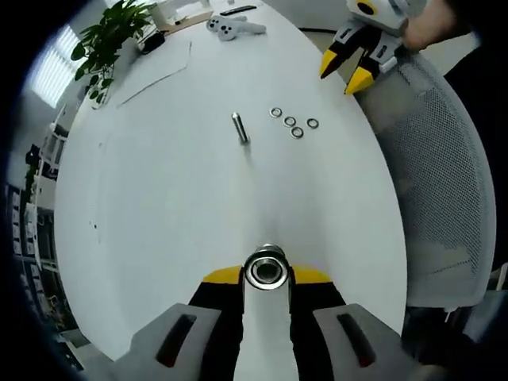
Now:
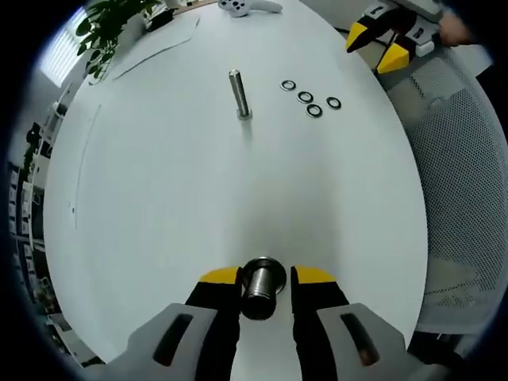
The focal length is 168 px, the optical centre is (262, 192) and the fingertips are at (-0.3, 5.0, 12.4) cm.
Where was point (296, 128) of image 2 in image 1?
[285, 149]
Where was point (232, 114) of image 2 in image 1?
[233, 140]
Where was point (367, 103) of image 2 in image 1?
[342, 120]
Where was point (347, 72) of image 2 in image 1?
[324, 93]
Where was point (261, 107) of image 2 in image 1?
[256, 134]
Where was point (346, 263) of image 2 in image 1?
[338, 260]
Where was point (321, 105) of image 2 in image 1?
[302, 127]
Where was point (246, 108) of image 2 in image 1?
[245, 137]
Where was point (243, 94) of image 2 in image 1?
[242, 129]
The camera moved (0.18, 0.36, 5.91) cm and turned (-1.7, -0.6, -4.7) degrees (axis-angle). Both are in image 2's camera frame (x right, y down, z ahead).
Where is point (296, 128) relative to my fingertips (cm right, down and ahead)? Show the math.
In image 1: (285, 149)
Lens distortion: too large to triangulate
Depth by eye ≈ 16.3 cm
Right of the camera ≈ 3.5 cm
Down from the camera ≈ -6.6 cm
Offset = (right, down, depth) - fingertips = (3.5, -6.6, 16.3) - (-0.3, 5.0, 12.4) = (3.8, -11.6, 3.9) cm
Would closing now pinch that exact spot? no
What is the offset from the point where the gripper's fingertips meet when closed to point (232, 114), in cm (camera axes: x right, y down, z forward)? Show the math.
In image 1: (233, 140)
Lens distortion: too large to triangulate
Depth by eye ≈ 17.2 cm
Right of the camera ≈ -3.4 cm
Down from the camera ≈ -8.7 cm
Offset = (right, down, depth) - fingertips = (-3.4, -8.7, 17.2) - (-0.3, 5.0, 12.4) = (-3.1, -13.7, 4.8) cm
Would closing now pinch that exact spot? no
